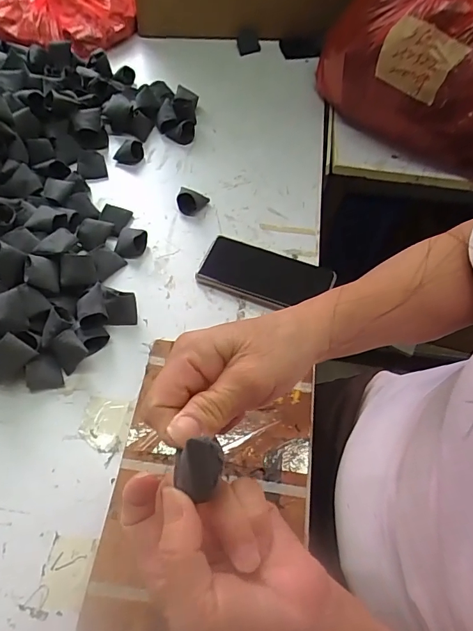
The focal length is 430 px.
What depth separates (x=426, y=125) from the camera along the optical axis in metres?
0.57

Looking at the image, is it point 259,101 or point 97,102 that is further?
point 259,101

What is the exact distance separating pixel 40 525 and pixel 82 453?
69 mm

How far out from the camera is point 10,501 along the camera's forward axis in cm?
40.0

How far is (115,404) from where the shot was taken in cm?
45.4

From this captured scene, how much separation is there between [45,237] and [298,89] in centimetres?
52.9

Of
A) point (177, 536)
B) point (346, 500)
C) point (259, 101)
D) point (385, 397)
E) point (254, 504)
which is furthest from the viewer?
point (259, 101)

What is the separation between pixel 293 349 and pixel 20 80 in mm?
630

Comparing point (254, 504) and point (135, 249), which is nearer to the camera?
point (254, 504)

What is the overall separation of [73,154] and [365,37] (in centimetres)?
43.9

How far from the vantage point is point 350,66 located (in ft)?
1.99

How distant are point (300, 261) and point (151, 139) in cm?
31.4

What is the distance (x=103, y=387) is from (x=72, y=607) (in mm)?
196

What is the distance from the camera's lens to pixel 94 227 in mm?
542

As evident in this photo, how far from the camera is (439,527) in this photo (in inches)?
11.81

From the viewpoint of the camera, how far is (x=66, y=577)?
372 mm

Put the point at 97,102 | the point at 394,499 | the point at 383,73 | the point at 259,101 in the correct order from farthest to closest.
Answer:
the point at 259,101
the point at 97,102
the point at 383,73
the point at 394,499

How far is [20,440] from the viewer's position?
430 millimetres

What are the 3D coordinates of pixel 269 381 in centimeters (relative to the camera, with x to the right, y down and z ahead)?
(1.7, 3.5, 22.6)

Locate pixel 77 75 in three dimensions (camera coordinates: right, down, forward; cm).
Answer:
(-24.9, -37.7, 67.5)

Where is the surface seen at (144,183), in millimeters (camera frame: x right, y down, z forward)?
(-131, -188, 616)

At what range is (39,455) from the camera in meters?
0.42

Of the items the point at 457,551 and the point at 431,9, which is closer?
the point at 457,551
